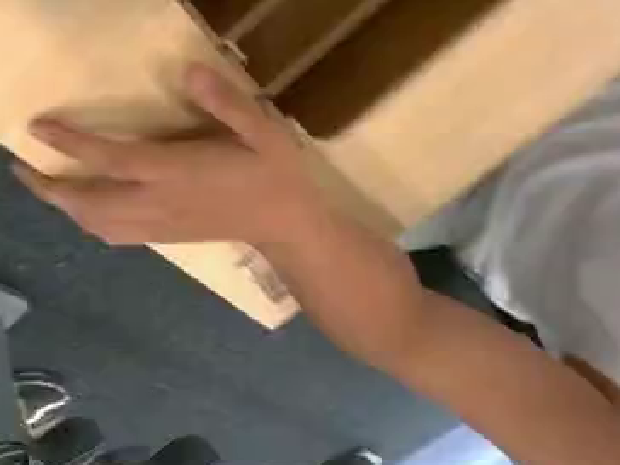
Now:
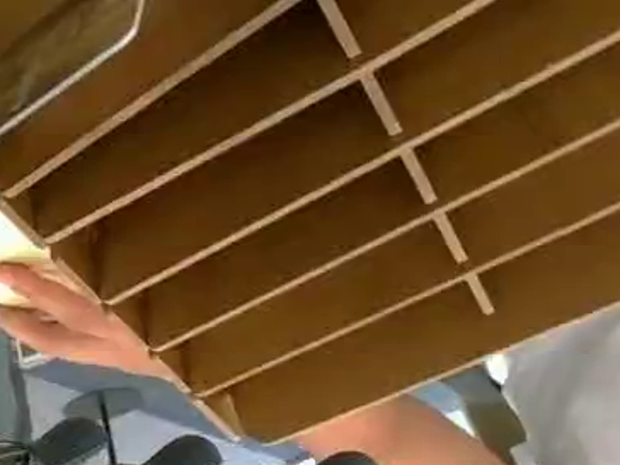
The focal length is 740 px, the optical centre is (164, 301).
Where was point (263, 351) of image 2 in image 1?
[321, 32]
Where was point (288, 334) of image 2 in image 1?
[340, 11]
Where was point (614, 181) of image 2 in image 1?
out of view
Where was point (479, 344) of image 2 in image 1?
out of view
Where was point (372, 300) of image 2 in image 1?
out of view
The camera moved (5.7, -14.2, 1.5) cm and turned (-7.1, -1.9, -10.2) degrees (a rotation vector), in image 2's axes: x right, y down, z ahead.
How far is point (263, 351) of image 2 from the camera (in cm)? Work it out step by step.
Match in image 1: (321, 32)
Lens distortion: small
Corrected for the turn = (321, 32) rotated by (7.1, 1.9, 10.2) degrees = (412, -43)
Disparity in y = -43 − 351 = -394 px
Pixels from centre = -43 − 301 = -344 px
Depth = (focal length × move down − pixels from centre × move ahead) / disparity = (740 × (-14.2) − (-344) × 1.5) / (-394) = (-10508 − (-516)) / (-394) = -9992 / (-394) = 25.4 cm
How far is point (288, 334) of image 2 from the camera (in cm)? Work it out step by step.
Match in image 1: (340, 11)
Lens distortion: small
Corrected for the turn = (340, 11) rotated by (7.1, 1.9, 10.2) degrees = (437, -62)
Disparity in y = -62 − 334 = -396 px
Pixels from centre = -62 − 301 = -363 px
Depth = (focal length × move down − pixels from centre × move ahead) / disparity = (740 × (-14.2) − (-363) × 1.5) / (-396) = (-10508 − (-544.5)) / (-396) = -9963.5 / (-396) = 25.2 cm
